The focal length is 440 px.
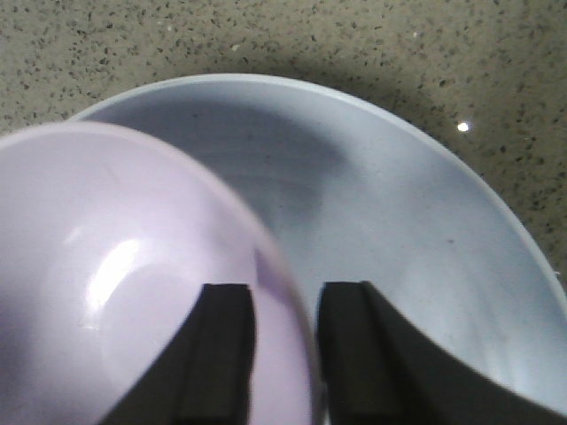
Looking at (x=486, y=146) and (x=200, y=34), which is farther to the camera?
(x=200, y=34)

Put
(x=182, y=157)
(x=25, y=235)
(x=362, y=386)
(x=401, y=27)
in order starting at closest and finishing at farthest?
(x=362, y=386), (x=182, y=157), (x=25, y=235), (x=401, y=27)

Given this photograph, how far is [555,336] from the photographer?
0.141 meters

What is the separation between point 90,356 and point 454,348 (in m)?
0.136

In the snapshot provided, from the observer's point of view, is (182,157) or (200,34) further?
(200,34)

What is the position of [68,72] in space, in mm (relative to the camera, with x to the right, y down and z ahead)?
(-98, -58, 203)

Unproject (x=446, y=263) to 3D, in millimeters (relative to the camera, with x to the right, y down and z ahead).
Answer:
(59, 23, 158)

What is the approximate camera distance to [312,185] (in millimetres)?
173

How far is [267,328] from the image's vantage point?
0.134m

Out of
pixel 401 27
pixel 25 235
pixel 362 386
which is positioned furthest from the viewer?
pixel 401 27

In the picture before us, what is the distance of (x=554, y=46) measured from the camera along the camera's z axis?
0.550 ft

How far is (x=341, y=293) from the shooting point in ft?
0.335

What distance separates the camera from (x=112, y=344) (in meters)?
0.171

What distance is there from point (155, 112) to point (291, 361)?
10.4 cm

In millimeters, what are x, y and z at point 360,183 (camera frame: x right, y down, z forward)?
(30, -6, 166)

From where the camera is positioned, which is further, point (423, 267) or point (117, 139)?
point (423, 267)

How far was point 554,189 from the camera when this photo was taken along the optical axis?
0.546 feet

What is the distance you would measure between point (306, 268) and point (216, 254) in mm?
39

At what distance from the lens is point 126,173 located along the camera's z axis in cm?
14.4

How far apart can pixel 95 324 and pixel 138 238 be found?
0.039m

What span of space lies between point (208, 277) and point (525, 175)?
0.125 meters

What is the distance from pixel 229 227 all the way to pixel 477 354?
0.099 m

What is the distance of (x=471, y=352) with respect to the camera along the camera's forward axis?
0.513 feet
